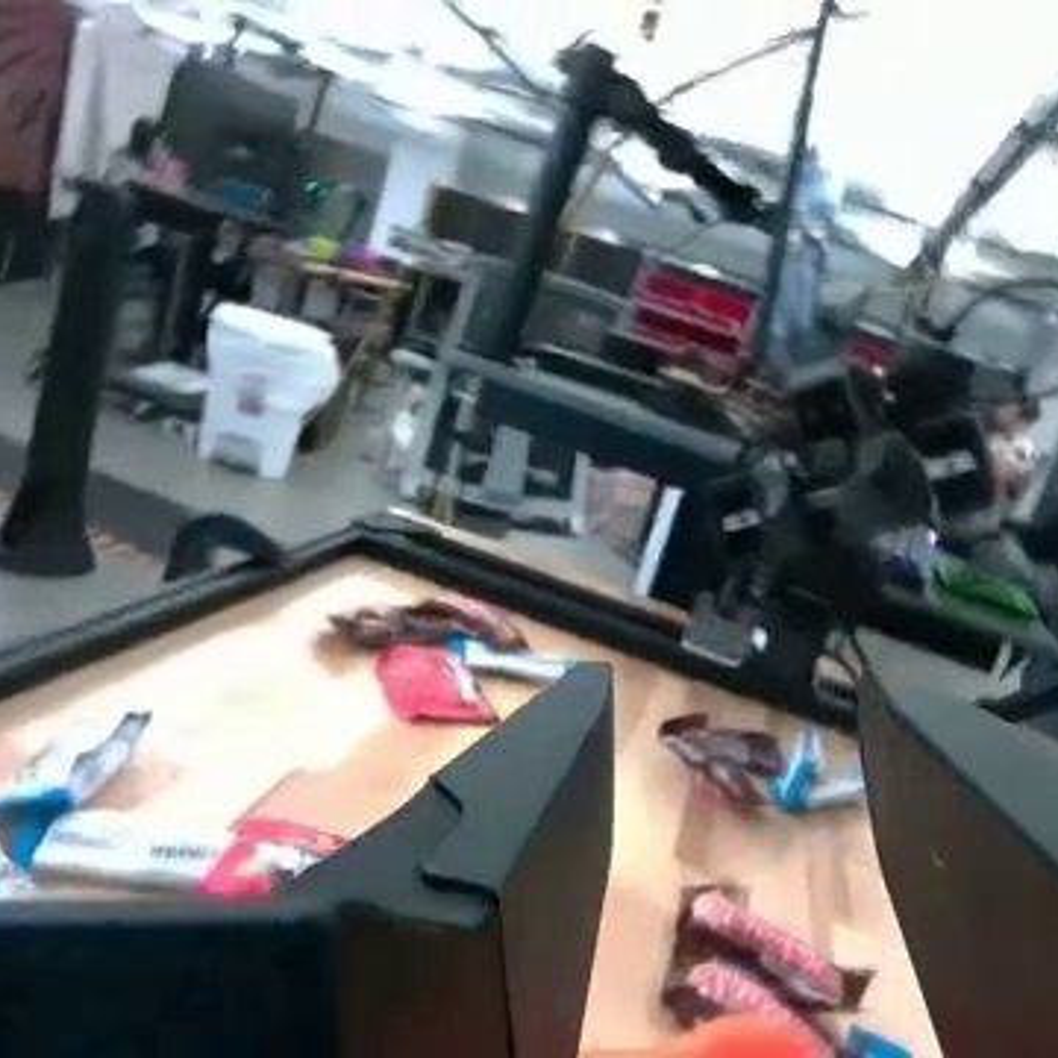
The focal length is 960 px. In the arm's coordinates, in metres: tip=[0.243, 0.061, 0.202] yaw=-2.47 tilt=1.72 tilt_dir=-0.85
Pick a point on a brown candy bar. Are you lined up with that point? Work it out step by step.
Brown candy bar: pixel (721, 927)
Where the gripper would land if lowered straight down: below the image
Error right in the image ~ 0.083 m
Error up in the image ~ 0.267 m
Image right, in the arm's axes = (cos(yaw), sin(yaw)) = (cos(-2.47), sin(-2.47)) = (-0.783, -0.622)
Image up, in the arm's axes = (-sin(yaw), cos(yaw)) = (0.622, -0.783)
Move = error right * image right + error up * image up = 0.083 * (-0.783, -0.622) + 0.267 * (0.622, -0.783) = (0.101, -0.261) m
Goal = tip + move = (0.243, 0.061) + (0.101, -0.261) = (0.344, -0.200) m
Distance to move = sqrt(0.101**2 + (-0.261)**2) = 0.280 m
Lined up (within 0.02 m)? 0.280 >= 0.02, so no
